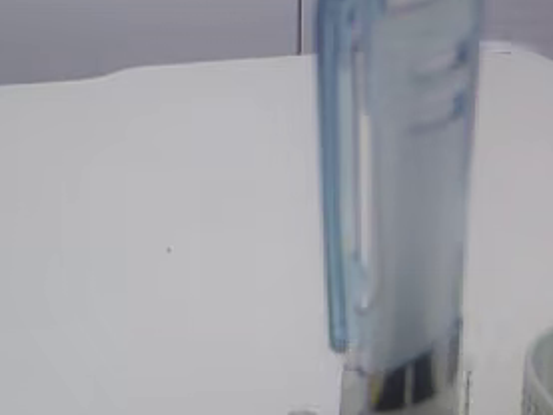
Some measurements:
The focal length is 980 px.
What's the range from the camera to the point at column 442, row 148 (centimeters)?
The camera is 9.2 centimeters from the point at column 442, row 148.

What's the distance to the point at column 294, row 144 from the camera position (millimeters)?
I'd estimate 723 millimeters.

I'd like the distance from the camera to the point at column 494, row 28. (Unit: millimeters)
Roughly 1151 millimeters from the viewpoint.

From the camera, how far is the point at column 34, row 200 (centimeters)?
Estimated at 62.2 centimeters.

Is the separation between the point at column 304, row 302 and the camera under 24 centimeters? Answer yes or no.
No.

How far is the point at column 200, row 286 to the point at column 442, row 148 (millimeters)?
Approximately 440 millimeters.

